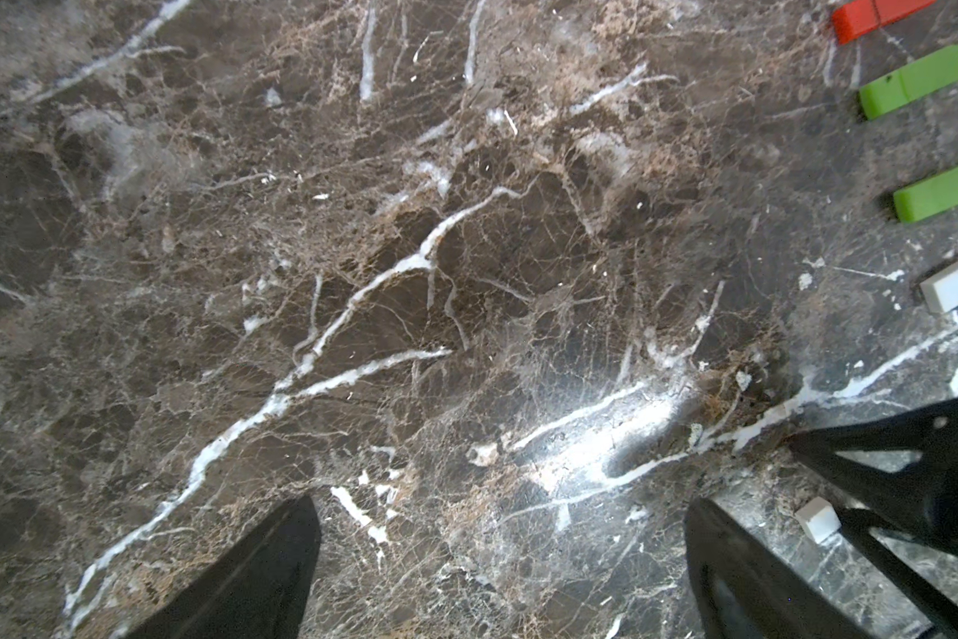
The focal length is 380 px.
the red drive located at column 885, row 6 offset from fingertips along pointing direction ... 7.3 inches.
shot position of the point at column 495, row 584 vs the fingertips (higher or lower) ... Lower.
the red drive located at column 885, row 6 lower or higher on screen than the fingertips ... Higher.
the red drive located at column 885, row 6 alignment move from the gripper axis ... 8.2 inches to the right and 5.2 inches up.
